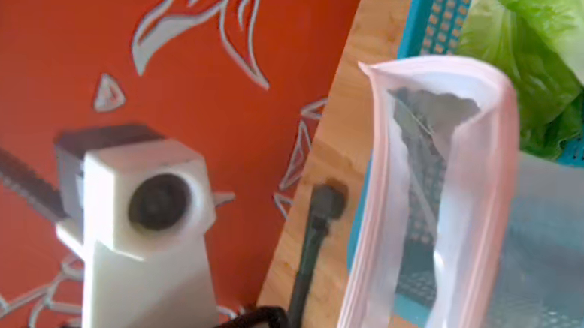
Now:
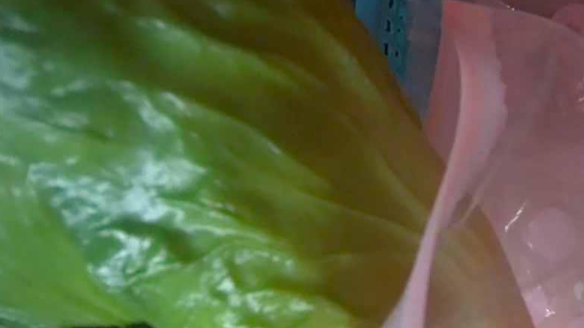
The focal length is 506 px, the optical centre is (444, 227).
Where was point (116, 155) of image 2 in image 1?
moved
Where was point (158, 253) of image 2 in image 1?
moved
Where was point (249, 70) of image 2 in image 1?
moved
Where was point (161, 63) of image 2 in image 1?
moved
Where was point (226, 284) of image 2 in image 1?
moved
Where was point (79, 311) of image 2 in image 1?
moved
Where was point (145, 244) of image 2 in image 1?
moved
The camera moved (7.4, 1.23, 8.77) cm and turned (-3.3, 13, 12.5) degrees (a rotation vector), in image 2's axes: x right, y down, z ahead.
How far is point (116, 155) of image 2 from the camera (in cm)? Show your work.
Match in image 1: it moved, so can't triangulate
Estimated depth: about 8.8 cm
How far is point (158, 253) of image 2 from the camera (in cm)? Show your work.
Match in image 1: it moved, so can't triangulate
Estimated depth: about 9.7 cm
